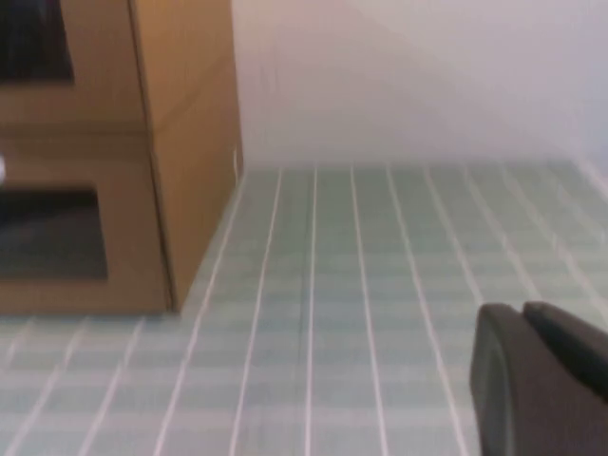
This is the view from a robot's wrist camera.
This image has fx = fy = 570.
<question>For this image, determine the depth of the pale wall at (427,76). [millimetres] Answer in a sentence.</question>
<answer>The pale wall at (427,76) sits 735 millimetres from the camera.</answer>
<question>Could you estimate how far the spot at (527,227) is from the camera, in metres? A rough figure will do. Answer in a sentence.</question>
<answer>The range from the camera to the spot at (527,227) is 0.61 metres.</answer>
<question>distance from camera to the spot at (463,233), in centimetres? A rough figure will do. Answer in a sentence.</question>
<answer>From the lens, the spot at (463,233) is about 61 centimetres away.</answer>
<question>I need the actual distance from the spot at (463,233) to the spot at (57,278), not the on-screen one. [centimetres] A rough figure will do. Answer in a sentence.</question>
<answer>The estimated distance from the spot at (57,278) to the spot at (463,233) is 40 centimetres.</answer>
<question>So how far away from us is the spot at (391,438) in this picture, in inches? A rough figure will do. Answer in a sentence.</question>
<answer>In this image, the depth of the spot at (391,438) is roughly 14 inches.</answer>
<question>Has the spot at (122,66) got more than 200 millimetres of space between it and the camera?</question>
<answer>yes</answer>
